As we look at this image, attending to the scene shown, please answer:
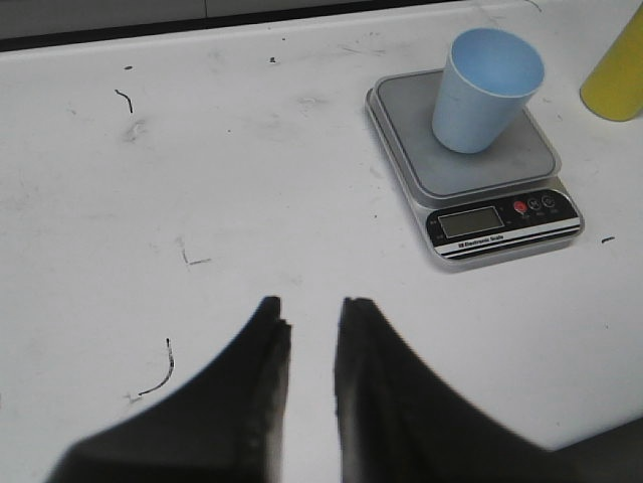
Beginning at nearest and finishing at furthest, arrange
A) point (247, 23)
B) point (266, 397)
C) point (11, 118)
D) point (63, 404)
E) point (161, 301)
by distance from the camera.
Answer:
point (266, 397) < point (63, 404) < point (161, 301) < point (11, 118) < point (247, 23)

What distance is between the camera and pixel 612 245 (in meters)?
0.450

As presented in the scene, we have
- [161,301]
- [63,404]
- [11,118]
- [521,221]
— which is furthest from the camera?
[11,118]

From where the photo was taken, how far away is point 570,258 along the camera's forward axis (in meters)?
0.438

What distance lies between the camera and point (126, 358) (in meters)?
0.356

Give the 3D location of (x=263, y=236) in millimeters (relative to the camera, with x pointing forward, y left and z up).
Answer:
(419, 50, -15)

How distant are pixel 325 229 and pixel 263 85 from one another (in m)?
0.182

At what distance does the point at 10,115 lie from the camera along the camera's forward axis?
45.8cm

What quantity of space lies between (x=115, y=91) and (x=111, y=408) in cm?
30.0

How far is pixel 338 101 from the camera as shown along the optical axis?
51.1cm

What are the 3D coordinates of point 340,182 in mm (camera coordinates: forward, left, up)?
(456, -17, 34)

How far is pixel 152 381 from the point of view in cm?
35.0

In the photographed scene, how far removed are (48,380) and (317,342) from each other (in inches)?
7.45

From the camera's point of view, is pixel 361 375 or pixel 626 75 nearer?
pixel 361 375

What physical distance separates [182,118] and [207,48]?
10.1 cm

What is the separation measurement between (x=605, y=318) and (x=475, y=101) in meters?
0.211

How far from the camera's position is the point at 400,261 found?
1.376ft

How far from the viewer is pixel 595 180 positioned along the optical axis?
19.25 inches

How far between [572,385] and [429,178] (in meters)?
0.194

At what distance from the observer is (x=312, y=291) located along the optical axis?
397mm

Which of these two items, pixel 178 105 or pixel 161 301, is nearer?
pixel 161 301

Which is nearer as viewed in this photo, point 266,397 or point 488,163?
point 266,397

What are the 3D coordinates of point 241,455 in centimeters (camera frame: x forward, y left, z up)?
(5.7, 0.9, -2.7)
